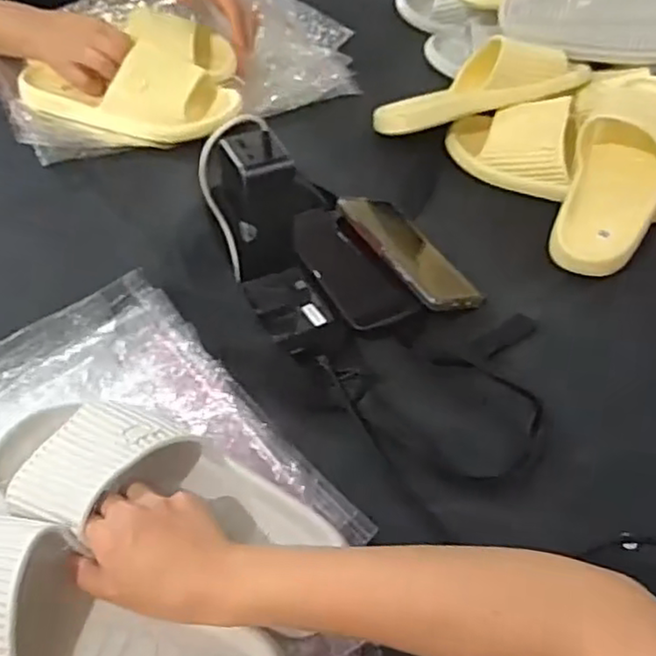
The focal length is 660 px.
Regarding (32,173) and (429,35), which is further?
(429,35)

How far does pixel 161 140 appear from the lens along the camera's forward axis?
0.765 meters

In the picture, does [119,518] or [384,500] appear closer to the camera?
[119,518]

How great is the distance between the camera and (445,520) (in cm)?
49.0

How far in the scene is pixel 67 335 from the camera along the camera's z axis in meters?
0.533

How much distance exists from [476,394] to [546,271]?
191mm

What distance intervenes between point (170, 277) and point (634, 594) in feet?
1.406

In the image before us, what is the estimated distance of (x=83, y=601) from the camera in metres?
0.408

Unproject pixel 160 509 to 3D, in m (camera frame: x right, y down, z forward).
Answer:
(-0.102, 0.112, 0.390)

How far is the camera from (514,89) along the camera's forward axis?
2.602 ft

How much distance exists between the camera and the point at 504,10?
0.843 metres

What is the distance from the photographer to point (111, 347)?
543 millimetres

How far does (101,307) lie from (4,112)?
0.381 metres

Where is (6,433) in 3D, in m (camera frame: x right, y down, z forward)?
(-0.239, 0.081, 0.486)

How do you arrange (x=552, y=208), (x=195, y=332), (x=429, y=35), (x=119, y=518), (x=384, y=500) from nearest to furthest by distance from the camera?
(x=119, y=518)
(x=384, y=500)
(x=195, y=332)
(x=552, y=208)
(x=429, y=35)

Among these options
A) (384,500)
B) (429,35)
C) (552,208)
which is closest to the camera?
(384,500)

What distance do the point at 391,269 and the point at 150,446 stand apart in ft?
0.985

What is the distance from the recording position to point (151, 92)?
76.1 centimetres

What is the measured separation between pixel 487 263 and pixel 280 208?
234 millimetres

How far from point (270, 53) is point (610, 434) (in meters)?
0.660

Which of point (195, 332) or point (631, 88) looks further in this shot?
point (631, 88)

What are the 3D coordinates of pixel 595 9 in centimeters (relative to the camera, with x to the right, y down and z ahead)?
(31.1, -36.1, 81.7)

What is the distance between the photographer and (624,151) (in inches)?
28.18
